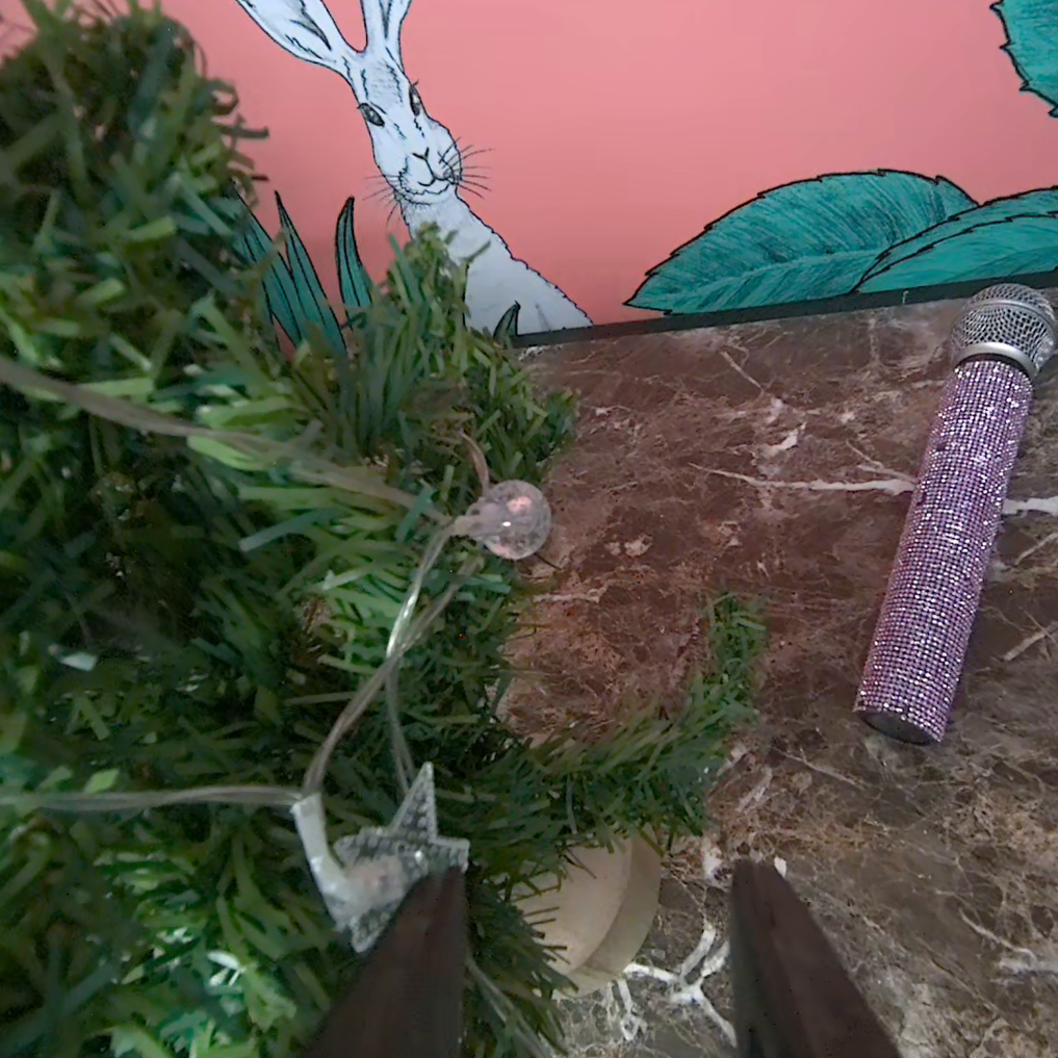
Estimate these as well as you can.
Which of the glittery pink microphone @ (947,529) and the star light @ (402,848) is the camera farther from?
The glittery pink microphone
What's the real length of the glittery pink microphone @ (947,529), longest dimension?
Roughly 22.8 cm
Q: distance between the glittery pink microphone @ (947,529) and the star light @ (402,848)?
Roughly 28.7 cm
